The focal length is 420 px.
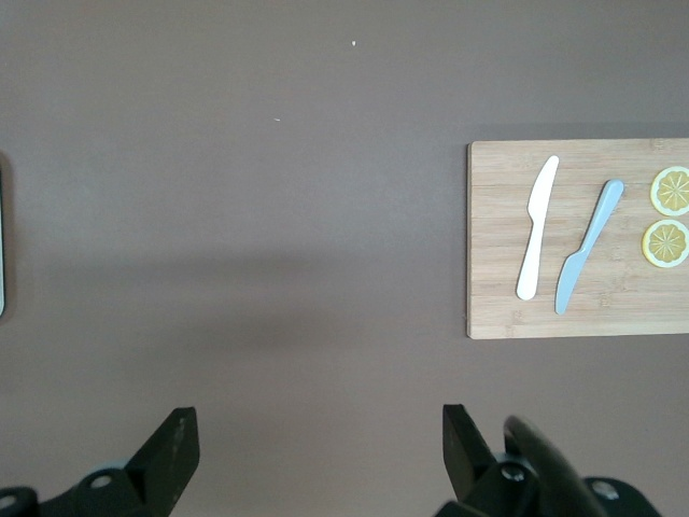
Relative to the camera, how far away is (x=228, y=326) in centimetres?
51.1

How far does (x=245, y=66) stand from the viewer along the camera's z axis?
484 millimetres

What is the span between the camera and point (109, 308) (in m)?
0.51

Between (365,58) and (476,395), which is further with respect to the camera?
(476,395)

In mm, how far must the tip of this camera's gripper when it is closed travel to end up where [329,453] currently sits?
411

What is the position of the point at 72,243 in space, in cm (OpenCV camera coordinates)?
(-33.1, -2.0, 49.8)

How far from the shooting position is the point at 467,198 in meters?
0.50

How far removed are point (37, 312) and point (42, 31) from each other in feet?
1.08

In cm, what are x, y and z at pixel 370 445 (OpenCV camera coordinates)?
(3.0, 23.6, 52.9)

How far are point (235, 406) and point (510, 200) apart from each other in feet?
1.38

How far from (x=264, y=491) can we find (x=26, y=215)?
449 millimetres

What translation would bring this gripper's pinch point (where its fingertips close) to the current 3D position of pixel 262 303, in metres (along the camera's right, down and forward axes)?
(-0.093, -0.007, 0.346)

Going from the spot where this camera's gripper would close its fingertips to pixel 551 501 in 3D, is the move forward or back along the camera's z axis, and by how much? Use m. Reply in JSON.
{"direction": "back", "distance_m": 0.068}

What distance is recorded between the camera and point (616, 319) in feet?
1.67

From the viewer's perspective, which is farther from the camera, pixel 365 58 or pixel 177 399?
pixel 177 399

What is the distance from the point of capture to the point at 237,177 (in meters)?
0.49

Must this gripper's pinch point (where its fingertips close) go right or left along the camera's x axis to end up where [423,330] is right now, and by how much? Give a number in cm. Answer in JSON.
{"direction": "right", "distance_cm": 10.6}

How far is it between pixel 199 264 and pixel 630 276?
52.4 cm

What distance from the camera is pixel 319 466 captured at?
0.53 metres

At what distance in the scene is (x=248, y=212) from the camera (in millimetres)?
499

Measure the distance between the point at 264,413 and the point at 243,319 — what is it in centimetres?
12.2

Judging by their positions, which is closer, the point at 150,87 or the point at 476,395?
the point at 150,87

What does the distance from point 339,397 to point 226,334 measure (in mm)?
161

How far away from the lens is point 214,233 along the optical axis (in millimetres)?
500

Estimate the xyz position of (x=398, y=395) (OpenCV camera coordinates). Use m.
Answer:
(0.065, 0.171, 0.524)
